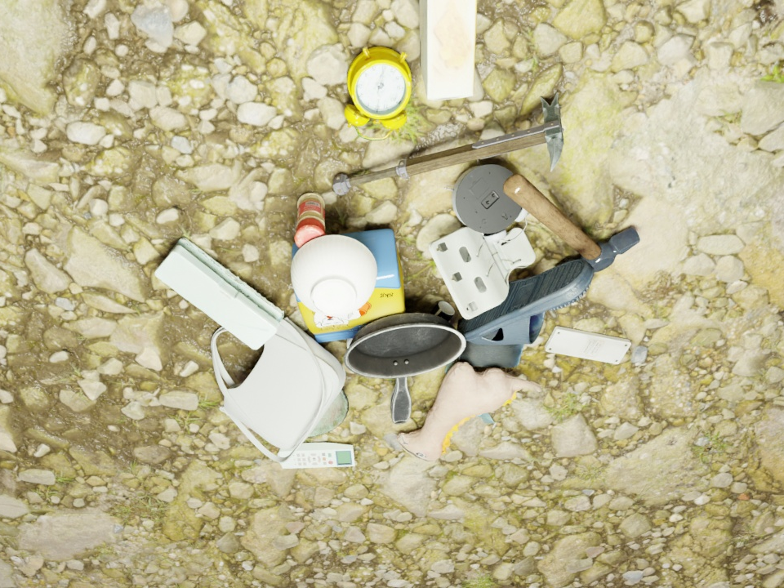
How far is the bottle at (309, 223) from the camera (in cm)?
103.8
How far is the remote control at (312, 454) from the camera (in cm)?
140.6
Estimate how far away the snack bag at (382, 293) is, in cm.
114.0
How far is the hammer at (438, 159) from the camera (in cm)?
99.0
